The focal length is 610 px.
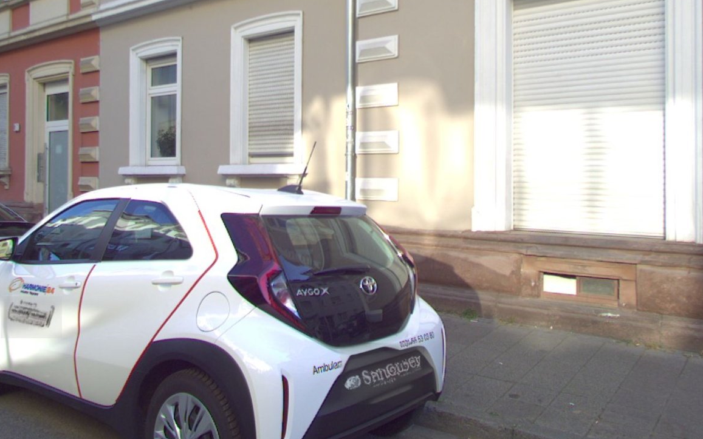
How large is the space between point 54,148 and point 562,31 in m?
9.82

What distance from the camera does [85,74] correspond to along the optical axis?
10.5 m

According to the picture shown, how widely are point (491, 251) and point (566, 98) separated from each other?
1.64m

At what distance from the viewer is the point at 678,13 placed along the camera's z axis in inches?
213

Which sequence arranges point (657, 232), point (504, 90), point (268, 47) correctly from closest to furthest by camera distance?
1. point (657, 232)
2. point (504, 90)
3. point (268, 47)

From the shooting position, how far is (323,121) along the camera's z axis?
7668 millimetres

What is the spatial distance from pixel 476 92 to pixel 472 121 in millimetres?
301

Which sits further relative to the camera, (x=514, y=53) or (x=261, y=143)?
(x=261, y=143)

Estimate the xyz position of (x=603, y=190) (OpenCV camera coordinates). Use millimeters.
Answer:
(2374, -283, 6037)

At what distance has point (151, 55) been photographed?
9557mm

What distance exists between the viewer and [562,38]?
6.15 meters

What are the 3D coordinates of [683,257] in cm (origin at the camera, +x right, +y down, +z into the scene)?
(274, 29, 540)

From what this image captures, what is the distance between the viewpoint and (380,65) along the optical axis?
6.93 meters

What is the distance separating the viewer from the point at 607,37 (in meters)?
5.90

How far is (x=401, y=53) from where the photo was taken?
6.77 m

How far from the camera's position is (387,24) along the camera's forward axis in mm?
6866

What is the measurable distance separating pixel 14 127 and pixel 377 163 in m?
8.93

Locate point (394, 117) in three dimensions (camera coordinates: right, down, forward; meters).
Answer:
(0.48, -1.13, 6.89)

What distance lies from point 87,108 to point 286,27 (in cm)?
475

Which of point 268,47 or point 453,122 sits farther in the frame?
point 268,47

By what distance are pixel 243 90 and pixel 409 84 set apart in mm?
2794

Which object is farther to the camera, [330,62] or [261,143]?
[261,143]

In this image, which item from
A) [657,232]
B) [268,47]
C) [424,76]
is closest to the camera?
[657,232]
